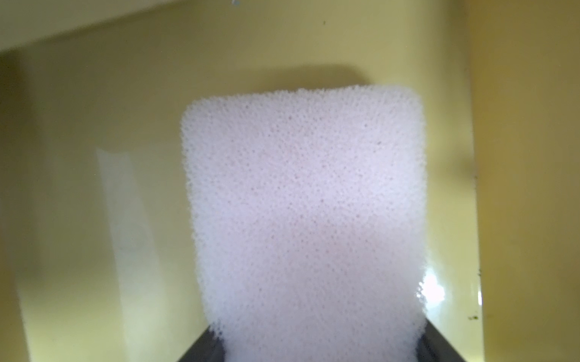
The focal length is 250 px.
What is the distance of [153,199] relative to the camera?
111 millimetres

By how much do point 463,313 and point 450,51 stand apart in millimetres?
102

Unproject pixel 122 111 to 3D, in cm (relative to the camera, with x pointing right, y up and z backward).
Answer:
(-6.5, 2.6, -10.7)

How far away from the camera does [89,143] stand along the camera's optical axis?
0.361 ft

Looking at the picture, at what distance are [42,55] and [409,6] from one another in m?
0.145

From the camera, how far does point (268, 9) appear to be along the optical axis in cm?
9.8

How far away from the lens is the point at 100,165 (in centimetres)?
11.1

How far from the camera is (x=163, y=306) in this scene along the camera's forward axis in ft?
0.372

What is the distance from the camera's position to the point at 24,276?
118 mm

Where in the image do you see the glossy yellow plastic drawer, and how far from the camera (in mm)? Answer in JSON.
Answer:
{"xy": [435, 292], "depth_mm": 103}

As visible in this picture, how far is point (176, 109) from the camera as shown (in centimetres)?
10.6

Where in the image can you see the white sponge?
(303, 212)

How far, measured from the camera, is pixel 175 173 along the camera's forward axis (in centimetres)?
10.9

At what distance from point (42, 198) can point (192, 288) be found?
7.0cm

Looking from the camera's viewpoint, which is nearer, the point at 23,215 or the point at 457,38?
the point at 457,38

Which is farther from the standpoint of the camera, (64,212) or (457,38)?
(64,212)

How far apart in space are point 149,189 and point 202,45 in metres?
0.058

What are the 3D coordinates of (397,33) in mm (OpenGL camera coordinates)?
(43, 55, -97)
